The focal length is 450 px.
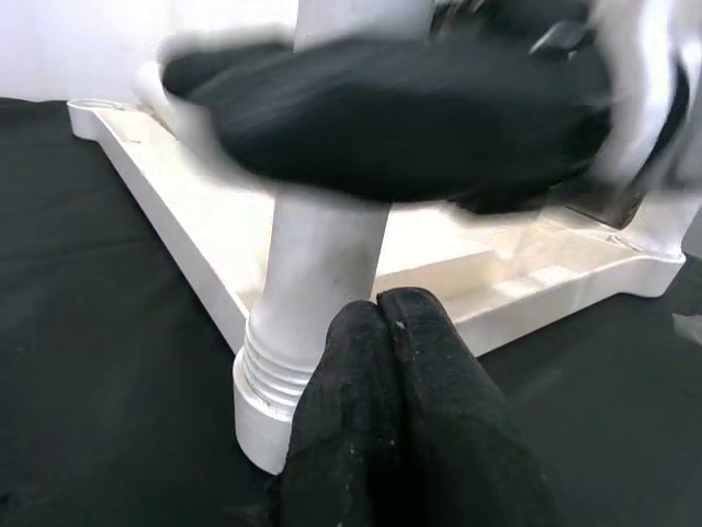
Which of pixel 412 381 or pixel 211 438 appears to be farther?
pixel 211 438

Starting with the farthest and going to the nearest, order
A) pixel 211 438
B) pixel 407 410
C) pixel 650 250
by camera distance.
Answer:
pixel 650 250 > pixel 211 438 > pixel 407 410

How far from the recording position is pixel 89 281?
0.27 metres

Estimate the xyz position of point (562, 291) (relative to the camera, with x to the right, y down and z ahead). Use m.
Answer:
(0.131, 0.017, 0.284)

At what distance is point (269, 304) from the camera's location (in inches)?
5.68

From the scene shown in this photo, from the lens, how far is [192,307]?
0.25m

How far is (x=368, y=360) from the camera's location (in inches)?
2.65

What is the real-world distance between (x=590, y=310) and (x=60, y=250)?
365 mm

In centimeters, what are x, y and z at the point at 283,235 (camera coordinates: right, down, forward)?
(-2.2, -0.9, 13.6)

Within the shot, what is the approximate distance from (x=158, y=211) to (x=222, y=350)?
0.401 feet

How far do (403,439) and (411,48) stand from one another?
0.06 m

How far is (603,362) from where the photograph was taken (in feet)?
0.90

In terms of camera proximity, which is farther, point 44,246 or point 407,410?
point 44,246

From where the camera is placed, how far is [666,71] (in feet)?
0.34

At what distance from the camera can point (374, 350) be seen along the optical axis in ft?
0.23

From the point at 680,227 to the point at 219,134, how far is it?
40.3 centimetres

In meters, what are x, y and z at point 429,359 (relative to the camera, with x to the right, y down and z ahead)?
(0.011, 0.014, 0.066)

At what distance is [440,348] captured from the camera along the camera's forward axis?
0.07 meters

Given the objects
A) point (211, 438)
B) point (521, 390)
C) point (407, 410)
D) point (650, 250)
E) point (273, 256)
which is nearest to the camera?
point (407, 410)

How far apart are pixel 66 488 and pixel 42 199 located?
26.4 cm

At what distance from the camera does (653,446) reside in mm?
220

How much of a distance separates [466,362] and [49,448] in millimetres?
175

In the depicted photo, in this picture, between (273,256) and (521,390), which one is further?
(521,390)
